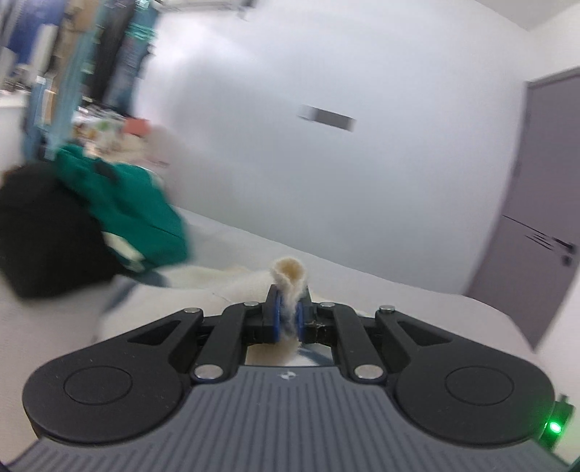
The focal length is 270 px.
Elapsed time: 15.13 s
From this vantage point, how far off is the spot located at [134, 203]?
Roughly 0.52 m.

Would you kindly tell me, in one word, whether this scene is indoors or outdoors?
Indoors

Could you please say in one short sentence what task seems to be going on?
The gripper seems to be handling a piece of pale fabric.

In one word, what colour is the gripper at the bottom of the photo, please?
Black

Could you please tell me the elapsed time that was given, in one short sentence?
The elapsed time given is 15.13 s.

